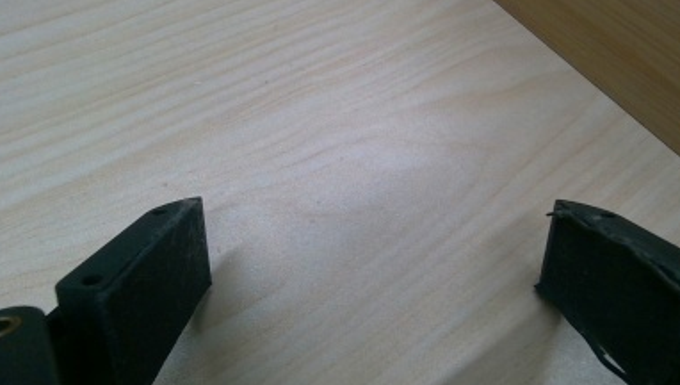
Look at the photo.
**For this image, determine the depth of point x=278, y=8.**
15.1 centimeters

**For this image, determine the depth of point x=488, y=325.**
9.4 centimeters

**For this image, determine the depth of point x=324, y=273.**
10.1 centimeters

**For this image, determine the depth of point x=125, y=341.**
6.2 centimeters

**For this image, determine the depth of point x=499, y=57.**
13.7 centimeters

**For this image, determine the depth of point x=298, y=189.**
11.3 centimeters

